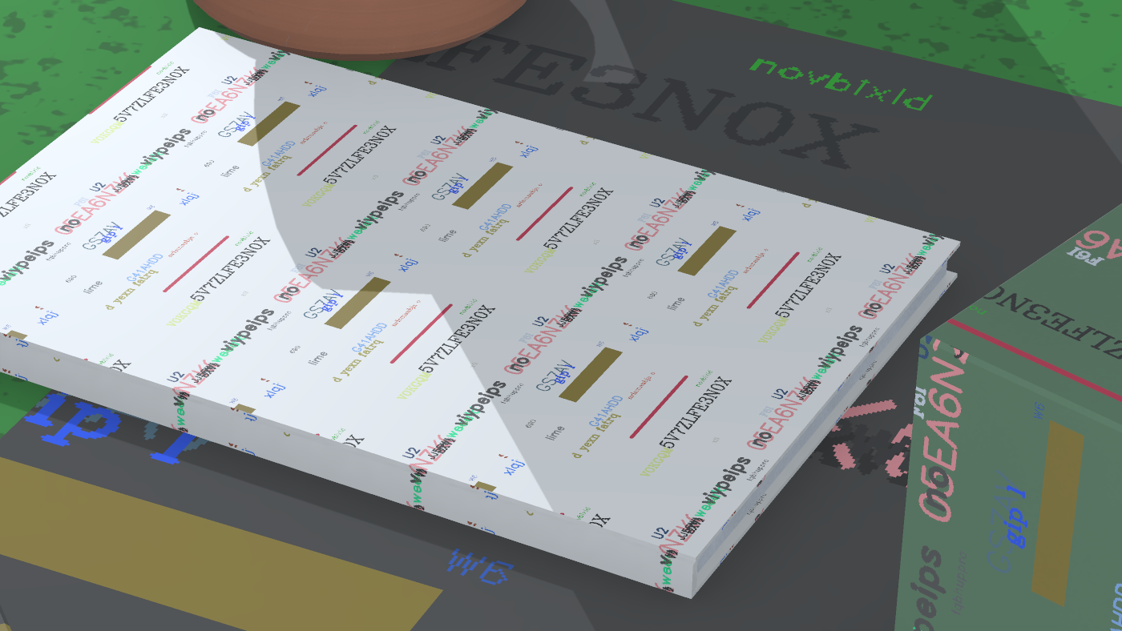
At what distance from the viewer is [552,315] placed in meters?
0.788

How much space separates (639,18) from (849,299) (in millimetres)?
143

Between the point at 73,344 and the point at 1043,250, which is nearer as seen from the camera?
the point at 73,344

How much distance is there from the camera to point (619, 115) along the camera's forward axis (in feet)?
2.873

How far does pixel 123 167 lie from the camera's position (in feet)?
2.734

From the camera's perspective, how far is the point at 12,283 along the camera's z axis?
793mm

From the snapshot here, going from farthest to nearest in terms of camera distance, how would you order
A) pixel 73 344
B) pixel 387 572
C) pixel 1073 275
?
pixel 73 344 → pixel 387 572 → pixel 1073 275

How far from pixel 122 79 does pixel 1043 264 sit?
0.988 feet

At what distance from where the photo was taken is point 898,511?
0.748 metres

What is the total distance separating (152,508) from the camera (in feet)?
2.439

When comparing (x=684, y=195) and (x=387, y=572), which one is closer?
(x=387, y=572)

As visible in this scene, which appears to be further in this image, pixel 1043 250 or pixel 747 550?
pixel 1043 250

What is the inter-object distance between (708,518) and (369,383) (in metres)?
0.080

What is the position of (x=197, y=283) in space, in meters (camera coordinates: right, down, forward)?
(-0.075, -0.007, 0.795)

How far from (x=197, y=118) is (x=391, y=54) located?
59 mm

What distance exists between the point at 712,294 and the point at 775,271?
0.054ft

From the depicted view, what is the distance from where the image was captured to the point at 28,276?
2.610 feet

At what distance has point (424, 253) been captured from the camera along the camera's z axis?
2.647 ft

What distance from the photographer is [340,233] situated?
81.3 cm

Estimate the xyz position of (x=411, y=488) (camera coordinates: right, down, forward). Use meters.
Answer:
(-0.029, 0.034, 0.743)

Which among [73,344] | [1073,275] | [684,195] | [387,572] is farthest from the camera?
[684,195]

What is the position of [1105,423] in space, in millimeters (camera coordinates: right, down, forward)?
(87, 17, 612)

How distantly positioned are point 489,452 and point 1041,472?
152 mm
